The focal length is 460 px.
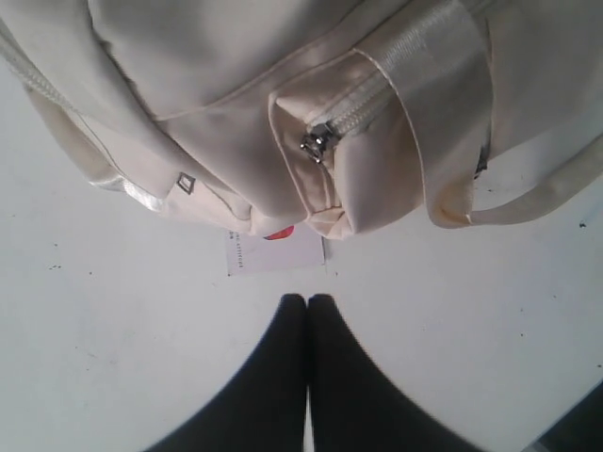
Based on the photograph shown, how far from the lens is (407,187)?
0.206 m

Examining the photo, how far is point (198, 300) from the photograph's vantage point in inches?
12.84

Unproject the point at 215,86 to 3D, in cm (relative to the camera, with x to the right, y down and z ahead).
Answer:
(-2.6, -3.6, 14.1)

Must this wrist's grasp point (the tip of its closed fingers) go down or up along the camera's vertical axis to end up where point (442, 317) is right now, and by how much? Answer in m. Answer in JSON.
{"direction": "down", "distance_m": 0.044}

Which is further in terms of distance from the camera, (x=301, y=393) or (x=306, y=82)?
(x=306, y=82)

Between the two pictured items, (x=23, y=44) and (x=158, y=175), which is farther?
(x=158, y=175)

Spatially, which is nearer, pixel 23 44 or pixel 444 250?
pixel 23 44

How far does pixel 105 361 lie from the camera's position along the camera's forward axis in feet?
1.080

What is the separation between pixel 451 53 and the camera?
0.155 meters

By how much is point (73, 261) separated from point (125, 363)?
83mm

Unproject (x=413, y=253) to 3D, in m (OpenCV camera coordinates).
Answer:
(0.077, 0.033, 0.318)

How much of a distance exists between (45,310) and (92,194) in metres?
0.089

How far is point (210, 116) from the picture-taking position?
149 millimetres

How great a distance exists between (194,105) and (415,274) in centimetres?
21.9

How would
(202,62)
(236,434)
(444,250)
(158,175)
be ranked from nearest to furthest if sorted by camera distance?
(236,434)
(202,62)
(158,175)
(444,250)

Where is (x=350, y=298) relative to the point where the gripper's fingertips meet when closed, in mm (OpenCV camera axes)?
(32, 32, 198)

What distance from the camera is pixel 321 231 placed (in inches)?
10.82

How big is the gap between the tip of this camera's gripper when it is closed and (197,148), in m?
0.074

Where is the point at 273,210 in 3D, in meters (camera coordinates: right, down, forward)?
(-0.012, 0.002, 0.208)

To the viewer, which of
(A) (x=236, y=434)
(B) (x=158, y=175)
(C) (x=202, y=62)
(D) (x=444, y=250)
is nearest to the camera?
(A) (x=236, y=434)

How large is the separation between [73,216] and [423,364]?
26.8 cm

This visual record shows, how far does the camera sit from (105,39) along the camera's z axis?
122 mm

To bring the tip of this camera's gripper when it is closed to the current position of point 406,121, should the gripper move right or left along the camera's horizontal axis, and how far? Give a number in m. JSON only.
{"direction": "right", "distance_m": 0.035}

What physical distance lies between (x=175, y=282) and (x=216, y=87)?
21.7cm

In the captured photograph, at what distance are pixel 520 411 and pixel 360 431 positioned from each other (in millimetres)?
294

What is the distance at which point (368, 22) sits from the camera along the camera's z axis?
15.0cm

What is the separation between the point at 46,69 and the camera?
14.1cm
